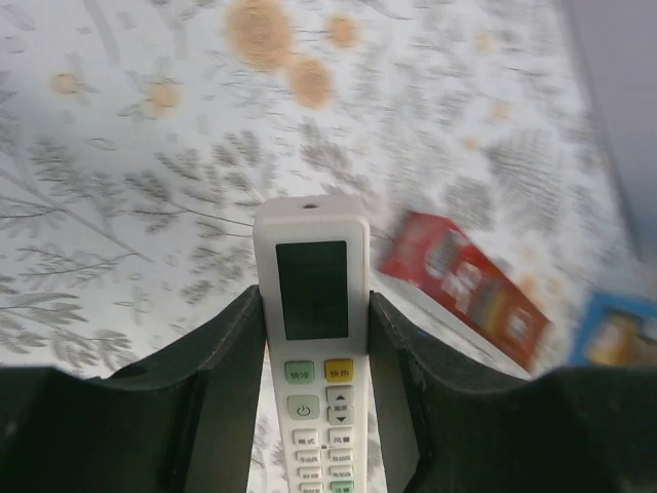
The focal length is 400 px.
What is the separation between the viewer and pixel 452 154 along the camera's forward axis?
32.2 cm

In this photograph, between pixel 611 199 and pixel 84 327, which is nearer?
pixel 84 327

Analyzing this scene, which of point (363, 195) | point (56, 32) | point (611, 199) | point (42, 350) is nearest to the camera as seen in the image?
point (56, 32)

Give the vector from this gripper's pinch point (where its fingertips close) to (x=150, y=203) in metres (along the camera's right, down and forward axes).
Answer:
(-0.090, -0.043, 0.065)

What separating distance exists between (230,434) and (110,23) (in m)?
0.20

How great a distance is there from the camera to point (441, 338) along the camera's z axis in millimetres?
367

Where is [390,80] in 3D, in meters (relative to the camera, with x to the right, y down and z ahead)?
(0.048, -0.117, 0.276)

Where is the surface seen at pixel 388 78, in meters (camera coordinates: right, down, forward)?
(0.047, -0.118, 0.275)

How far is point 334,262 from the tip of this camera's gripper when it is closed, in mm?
32

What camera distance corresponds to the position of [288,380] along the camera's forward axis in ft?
0.46

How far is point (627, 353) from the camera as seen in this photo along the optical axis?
0.49m

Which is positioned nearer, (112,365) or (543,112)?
(112,365)

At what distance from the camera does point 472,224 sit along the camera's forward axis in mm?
353

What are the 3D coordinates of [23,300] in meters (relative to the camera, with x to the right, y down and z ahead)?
(-0.145, 0.024, 0.194)

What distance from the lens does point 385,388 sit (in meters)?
0.09

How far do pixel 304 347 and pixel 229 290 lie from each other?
125 mm

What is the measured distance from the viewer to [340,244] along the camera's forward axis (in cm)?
11.9

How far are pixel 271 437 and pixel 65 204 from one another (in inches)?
8.07

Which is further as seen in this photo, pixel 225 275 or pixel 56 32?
pixel 225 275

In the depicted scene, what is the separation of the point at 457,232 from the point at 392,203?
5.1 cm

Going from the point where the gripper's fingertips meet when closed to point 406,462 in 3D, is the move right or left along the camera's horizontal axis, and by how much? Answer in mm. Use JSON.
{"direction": "right", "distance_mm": 17}

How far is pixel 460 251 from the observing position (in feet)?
0.97

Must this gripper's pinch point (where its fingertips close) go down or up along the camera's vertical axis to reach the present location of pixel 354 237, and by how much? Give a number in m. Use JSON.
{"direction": "up", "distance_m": 0.022}

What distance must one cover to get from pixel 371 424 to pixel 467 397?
32.7 centimetres

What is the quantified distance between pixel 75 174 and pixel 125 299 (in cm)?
7.0

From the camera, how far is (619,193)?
51.4 centimetres

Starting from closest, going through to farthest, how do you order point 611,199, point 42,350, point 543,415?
point 543,415
point 42,350
point 611,199
